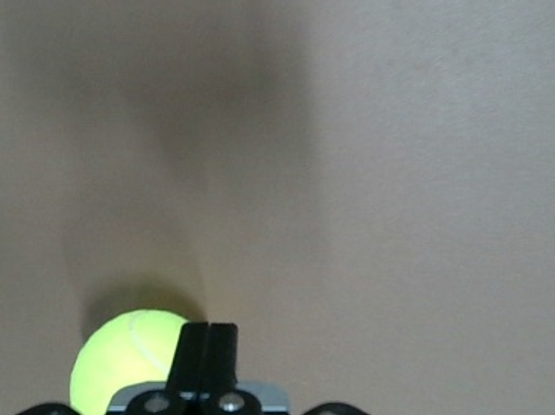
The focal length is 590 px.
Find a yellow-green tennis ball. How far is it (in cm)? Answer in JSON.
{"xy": [129, 352], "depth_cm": 25.6}
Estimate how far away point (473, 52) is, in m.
0.243
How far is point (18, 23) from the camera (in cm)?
26.4
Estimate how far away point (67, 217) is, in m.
0.285
